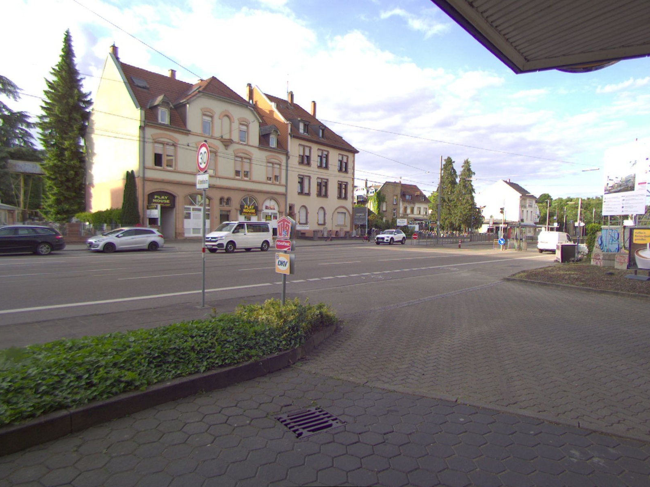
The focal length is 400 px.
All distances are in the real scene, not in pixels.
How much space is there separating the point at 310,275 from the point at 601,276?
916 centimetres

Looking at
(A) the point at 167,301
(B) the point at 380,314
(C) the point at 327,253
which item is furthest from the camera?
(C) the point at 327,253

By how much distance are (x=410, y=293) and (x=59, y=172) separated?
41585 millimetres

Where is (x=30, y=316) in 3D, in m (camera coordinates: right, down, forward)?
(-5.48, 1.31, 7.60)

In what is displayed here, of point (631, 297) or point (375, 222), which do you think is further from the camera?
point (375, 222)

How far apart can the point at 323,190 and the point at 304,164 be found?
14.8 feet

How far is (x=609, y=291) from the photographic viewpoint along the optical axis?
982cm

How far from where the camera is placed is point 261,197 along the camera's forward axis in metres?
42.4

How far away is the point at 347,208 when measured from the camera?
175ft

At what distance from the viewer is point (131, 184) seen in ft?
106

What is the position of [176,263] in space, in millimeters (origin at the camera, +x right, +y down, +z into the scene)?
(-5995, 782, 16312)

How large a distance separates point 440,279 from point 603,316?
6.55 meters

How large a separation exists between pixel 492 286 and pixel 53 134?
141 feet

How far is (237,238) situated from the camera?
25.8m

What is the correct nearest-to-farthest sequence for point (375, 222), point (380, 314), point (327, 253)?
point (380, 314)
point (327, 253)
point (375, 222)

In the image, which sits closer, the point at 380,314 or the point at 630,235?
the point at 380,314

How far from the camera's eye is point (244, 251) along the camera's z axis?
950 inches

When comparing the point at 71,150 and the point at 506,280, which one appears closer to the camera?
the point at 506,280

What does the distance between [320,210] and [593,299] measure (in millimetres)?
41428

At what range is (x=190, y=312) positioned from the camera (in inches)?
306

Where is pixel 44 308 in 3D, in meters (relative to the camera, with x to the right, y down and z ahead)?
(-5.64, 1.26, 8.22)

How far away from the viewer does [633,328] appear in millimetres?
6307

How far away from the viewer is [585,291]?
33.5ft
